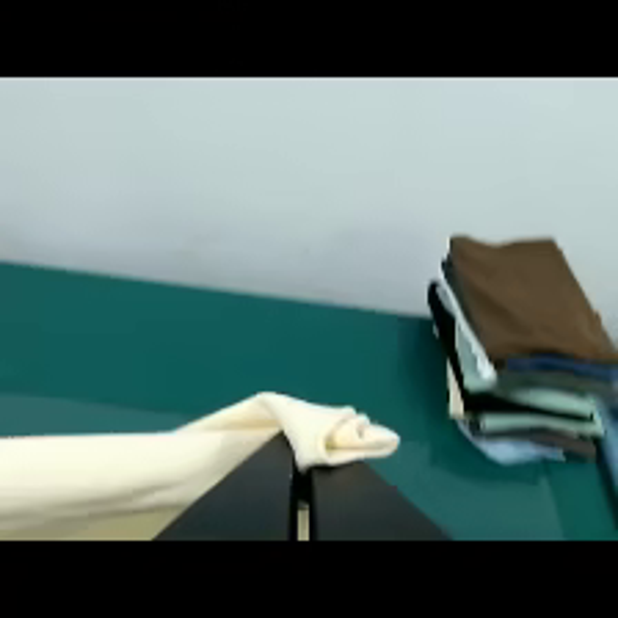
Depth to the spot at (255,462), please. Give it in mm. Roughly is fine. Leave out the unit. 137
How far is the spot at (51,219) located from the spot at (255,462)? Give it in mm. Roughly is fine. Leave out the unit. 939
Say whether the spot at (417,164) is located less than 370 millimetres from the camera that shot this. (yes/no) No
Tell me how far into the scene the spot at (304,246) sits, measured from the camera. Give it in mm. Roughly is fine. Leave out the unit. 1000
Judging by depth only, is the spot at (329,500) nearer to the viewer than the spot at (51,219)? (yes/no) Yes
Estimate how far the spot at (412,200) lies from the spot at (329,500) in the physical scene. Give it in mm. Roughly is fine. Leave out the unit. 875
